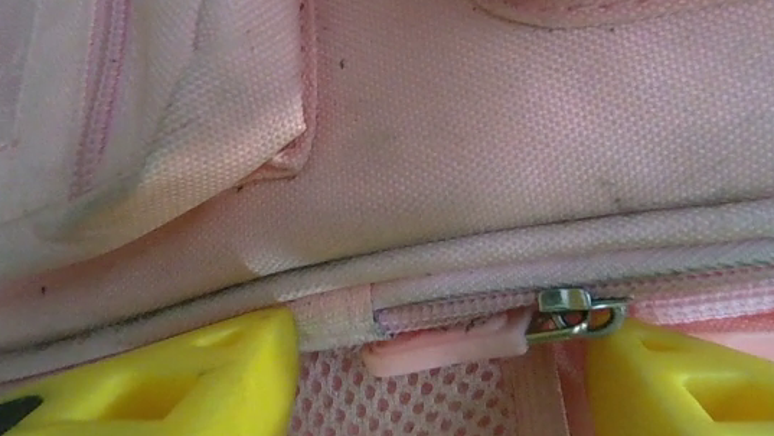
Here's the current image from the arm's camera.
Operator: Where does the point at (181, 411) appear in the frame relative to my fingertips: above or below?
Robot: below
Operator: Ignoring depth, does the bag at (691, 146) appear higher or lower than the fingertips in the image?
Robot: higher
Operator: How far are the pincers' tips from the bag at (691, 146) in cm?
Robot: roughly 5.0 centimeters
